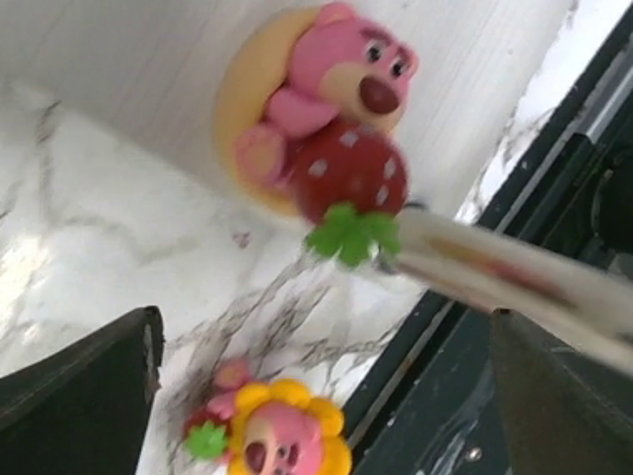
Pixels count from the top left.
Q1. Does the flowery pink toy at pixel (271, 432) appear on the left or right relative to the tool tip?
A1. left

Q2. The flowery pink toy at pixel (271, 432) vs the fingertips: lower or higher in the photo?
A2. Lower

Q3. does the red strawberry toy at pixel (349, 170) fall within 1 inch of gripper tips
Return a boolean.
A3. False

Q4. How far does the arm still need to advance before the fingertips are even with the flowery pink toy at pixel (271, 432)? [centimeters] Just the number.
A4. 2.6

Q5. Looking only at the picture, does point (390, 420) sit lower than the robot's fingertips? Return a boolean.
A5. True

